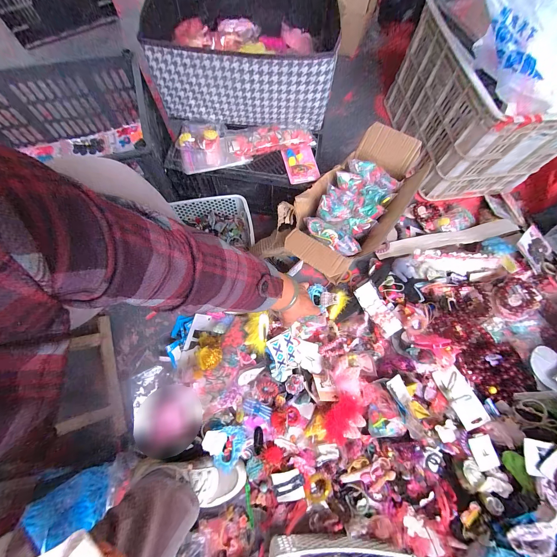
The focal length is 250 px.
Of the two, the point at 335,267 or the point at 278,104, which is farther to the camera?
the point at 278,104

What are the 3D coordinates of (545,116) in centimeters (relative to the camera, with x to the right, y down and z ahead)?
(60.4, -36.6, 56.8)

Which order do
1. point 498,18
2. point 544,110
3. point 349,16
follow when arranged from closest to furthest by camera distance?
1. point 498,18
2. point 544,110
3. point 349,16

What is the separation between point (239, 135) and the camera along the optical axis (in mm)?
639

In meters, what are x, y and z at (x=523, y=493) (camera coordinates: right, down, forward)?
(0.530, 0.465, 0.542)

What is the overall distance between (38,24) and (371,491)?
6.463 ft

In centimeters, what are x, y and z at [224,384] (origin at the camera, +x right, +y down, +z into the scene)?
(-11.8, 23.2, 54.7)

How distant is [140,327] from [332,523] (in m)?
0.643

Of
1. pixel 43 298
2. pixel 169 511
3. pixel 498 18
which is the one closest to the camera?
pixel 43 298

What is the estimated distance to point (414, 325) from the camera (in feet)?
2.119

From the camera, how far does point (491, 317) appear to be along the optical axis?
0.595 m

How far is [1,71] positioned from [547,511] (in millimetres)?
1526

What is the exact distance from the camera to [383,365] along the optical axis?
63.2 cm

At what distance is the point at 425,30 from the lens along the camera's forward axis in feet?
2.390

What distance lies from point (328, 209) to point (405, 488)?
0.661 m

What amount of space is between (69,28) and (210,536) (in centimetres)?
185.0

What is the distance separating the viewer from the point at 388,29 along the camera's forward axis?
100.4 centimetres

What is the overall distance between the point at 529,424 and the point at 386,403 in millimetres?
320

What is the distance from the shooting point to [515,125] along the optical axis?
0.567 meters

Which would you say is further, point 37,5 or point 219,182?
point 37,5

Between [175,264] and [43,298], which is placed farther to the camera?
[175,264]

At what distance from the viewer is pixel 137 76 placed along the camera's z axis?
682mm

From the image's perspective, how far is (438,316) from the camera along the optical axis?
0.658 metres
